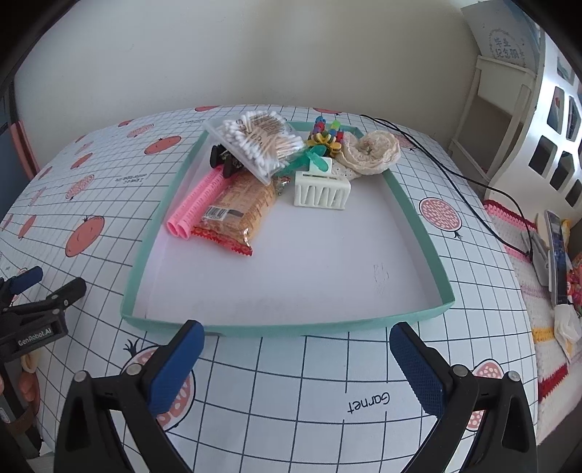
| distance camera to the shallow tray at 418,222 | 178 millimetres |
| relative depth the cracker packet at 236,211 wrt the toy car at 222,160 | -39 millimetres |
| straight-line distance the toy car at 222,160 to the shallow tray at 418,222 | 202 millimetres |
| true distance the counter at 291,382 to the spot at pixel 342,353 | 39 millimetres |
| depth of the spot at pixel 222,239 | 171 millimetres |
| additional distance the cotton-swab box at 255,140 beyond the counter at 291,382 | 54 millimetres |
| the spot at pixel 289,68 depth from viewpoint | 398 millimetres |
